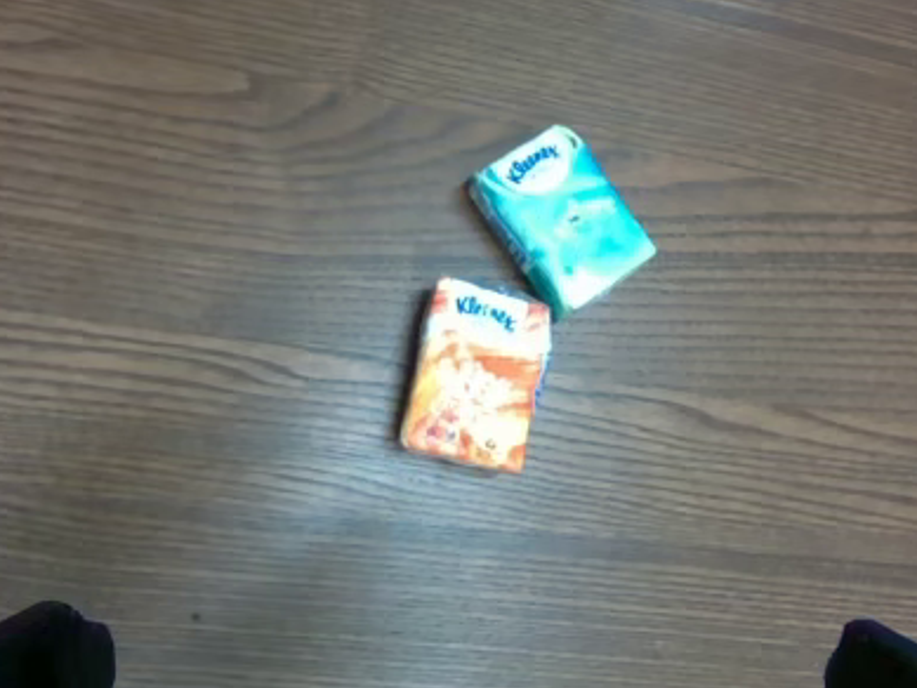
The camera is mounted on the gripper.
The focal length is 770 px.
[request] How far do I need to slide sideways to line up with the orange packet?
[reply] Close to 0.009 metres to the right.
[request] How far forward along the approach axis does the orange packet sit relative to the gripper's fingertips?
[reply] 0.220 metres.
